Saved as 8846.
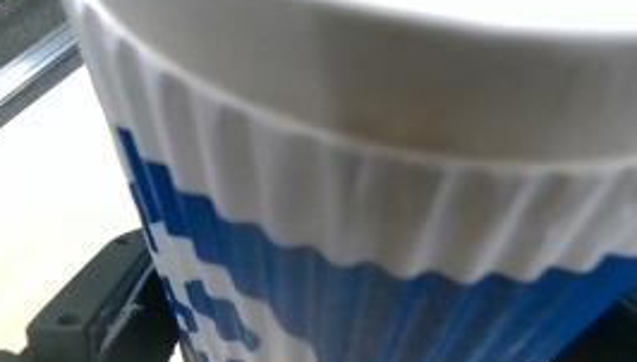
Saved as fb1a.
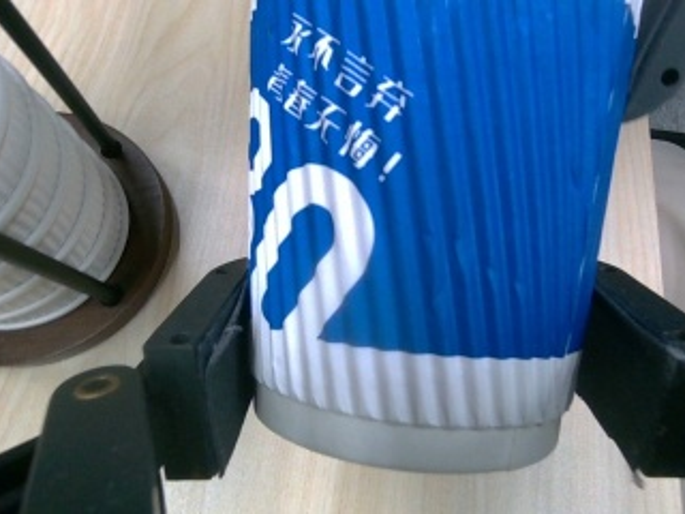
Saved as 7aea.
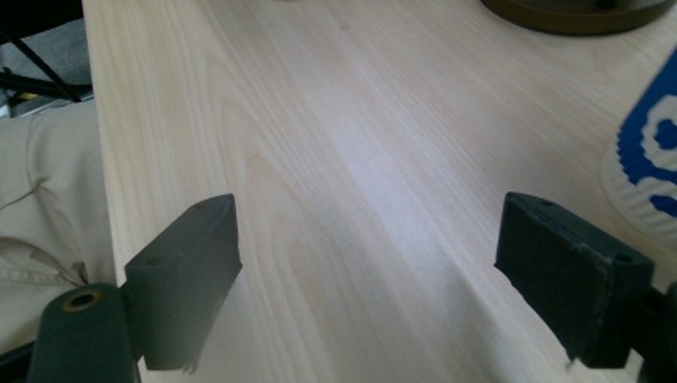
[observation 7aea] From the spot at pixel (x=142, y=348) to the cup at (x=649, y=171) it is 6 inches.
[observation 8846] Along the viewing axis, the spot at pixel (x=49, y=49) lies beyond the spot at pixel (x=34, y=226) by 38 inches.
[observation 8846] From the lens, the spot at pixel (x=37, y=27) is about 56 inches away.
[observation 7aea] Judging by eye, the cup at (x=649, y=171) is 4 inches from the camera.
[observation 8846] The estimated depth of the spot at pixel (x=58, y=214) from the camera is 16 inches.
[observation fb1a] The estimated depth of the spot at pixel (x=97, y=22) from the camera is 9 inches.
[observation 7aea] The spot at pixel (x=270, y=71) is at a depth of 8 inches.
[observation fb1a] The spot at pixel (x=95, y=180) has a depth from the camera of 7 inches.
